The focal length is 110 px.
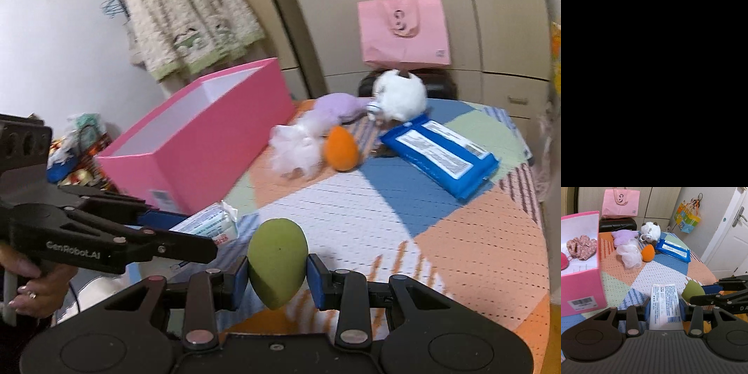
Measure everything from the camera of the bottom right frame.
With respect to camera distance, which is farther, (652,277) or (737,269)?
(737,269)

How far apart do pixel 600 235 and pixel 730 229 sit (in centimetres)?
95.8

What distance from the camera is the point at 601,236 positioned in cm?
36.0

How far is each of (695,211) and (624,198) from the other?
0.631m

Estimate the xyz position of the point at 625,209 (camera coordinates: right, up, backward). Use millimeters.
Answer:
(-252, 587, -734)

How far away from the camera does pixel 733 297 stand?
0.125m

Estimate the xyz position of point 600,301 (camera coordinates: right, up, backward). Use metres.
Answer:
(-0.096, -0.036, -0.169)

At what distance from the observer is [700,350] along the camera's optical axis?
0.042 meters

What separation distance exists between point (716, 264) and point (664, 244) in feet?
3.014

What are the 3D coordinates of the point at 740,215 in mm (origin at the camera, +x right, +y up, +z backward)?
(709, 540, -552)

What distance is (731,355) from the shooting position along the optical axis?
0.032 metres

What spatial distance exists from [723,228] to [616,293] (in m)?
0.888

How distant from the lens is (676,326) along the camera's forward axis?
0.119 m

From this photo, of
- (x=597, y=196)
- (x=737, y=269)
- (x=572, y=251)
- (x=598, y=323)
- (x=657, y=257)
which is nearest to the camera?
(x=598, y=323)

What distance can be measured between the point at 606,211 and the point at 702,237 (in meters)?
0.845

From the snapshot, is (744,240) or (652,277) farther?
(744,240)

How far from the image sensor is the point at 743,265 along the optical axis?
47.71 inches

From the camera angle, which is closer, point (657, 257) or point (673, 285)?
point (673, 285)

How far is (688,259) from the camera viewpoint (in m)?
0.355

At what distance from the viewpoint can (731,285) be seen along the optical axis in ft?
0.591

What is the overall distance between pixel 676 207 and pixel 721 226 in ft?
2.124

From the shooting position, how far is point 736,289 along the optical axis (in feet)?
0.570

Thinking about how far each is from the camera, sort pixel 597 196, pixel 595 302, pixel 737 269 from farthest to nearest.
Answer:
pixel 737 269 → pixel 597 196 → pixel 595 302
